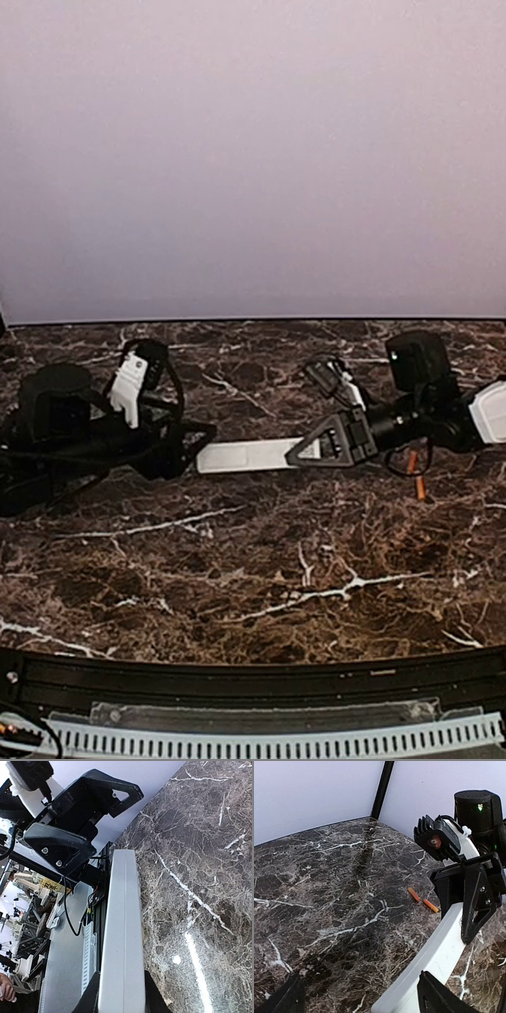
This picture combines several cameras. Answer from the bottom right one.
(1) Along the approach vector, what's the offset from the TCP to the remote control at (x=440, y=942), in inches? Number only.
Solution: 1.7
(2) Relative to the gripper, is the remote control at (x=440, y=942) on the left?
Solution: no
